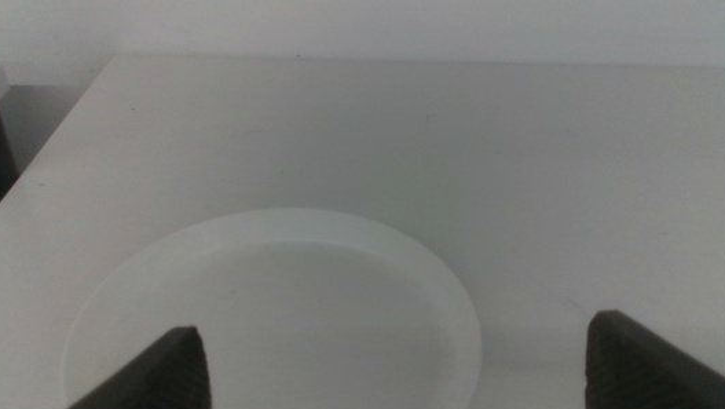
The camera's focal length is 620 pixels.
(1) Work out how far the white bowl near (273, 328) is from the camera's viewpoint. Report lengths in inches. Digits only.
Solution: 12.8
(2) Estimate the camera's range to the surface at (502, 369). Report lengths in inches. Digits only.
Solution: 12.0
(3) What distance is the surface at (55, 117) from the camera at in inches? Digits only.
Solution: 26.3
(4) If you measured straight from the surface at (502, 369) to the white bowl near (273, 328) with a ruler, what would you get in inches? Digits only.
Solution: 4.6
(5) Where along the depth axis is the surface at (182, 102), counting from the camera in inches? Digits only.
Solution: 21.7
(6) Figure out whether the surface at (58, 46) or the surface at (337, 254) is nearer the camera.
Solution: surface at (337, 254)
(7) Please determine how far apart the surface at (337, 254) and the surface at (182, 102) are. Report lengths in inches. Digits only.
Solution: 10.0
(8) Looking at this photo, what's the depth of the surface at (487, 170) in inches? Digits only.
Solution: 18.4
